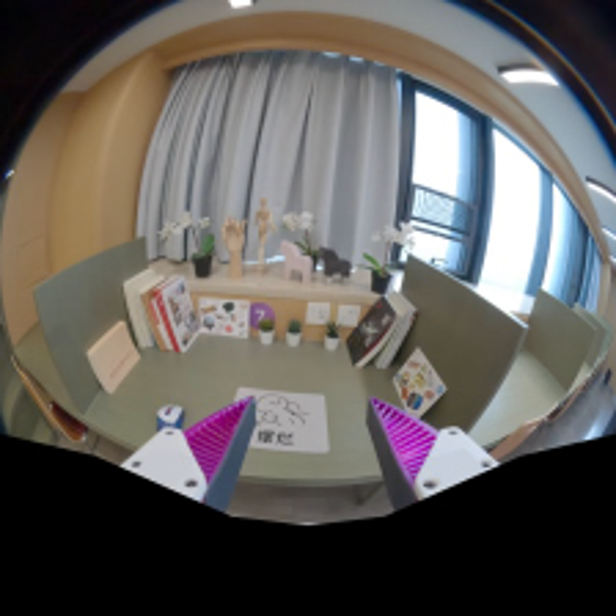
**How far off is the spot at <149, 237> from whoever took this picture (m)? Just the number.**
1.05

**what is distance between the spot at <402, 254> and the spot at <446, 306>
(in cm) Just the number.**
87

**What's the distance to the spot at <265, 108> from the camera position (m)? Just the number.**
0.92

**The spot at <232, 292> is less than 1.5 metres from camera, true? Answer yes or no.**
Yes.

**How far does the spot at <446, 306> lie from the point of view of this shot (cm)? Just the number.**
58

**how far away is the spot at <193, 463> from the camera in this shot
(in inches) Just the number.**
3

